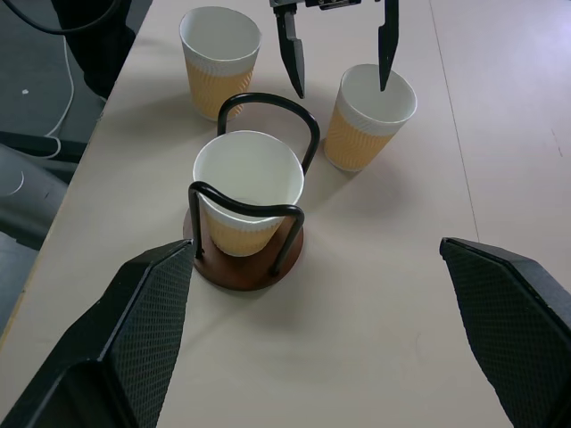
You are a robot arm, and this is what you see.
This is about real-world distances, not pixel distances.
Measured point to point, the spot at pixel [95, 176] and the spot at pixel [429, 222] are 32.9 cm apart.
The distance between the lens and the spot at pixel [175, 233] is 30.9 cm.
In the comparison between the spot at pixel [302, 335] and the spot at pixel [429, 222], the closer to the camera is the spot at pixel [302, 335].
As the crow flies, the spot at pixel [302, 335] to the spot at pixel [130, 246] is 16.2 cm.
